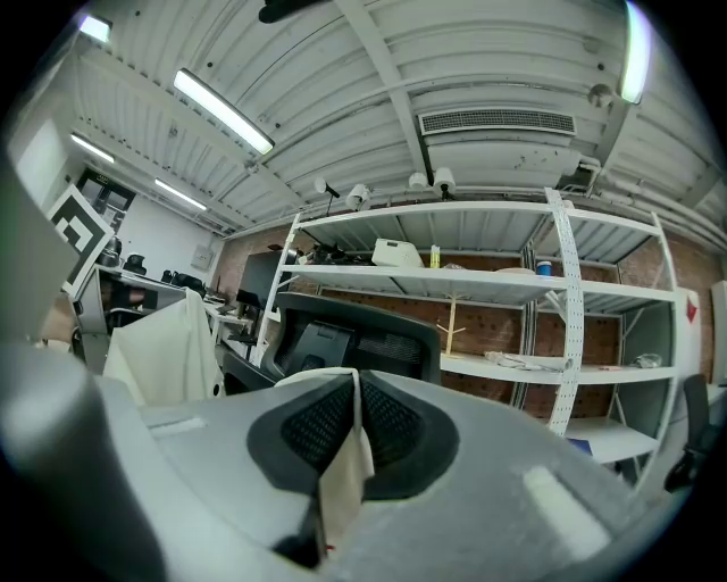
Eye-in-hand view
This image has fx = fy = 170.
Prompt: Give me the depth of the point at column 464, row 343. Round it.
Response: around 1.2 m

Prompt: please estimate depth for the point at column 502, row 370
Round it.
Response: around 0.5 m

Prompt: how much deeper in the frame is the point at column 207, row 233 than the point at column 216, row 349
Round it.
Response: around 1.4 m

